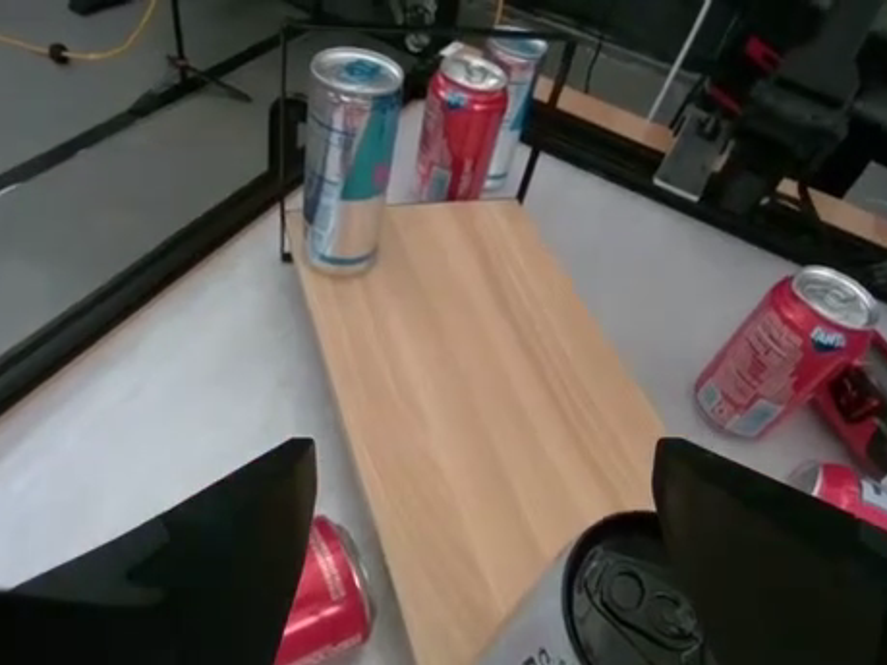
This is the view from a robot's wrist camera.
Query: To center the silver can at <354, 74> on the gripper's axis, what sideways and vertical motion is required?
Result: Left 49 mm / up 83 mm.
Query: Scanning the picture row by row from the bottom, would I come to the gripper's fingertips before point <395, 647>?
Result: No.
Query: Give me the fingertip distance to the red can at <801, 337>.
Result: 353 mm.
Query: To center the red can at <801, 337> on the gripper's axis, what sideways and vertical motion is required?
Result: Right 221 mm / down 65 mm.
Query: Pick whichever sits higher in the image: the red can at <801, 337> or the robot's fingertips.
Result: The red can at <801, 337>.
